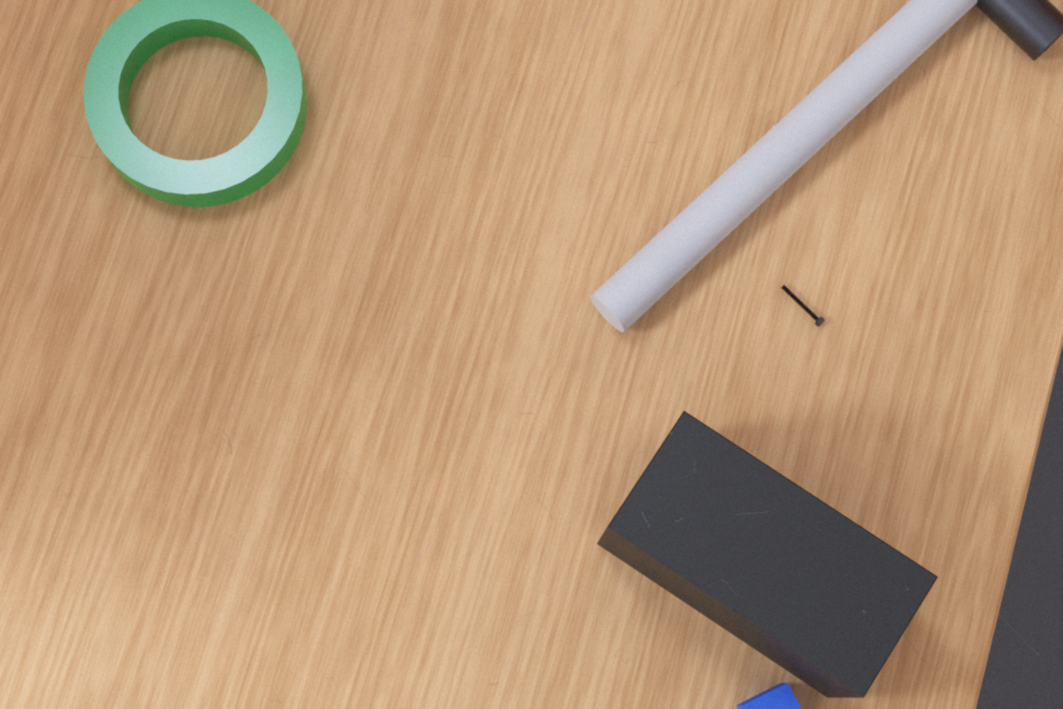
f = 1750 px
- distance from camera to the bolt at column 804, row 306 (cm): 89.6
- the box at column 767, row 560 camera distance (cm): 78.5
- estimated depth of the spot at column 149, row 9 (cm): 90.0
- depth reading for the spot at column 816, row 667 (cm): 77.9
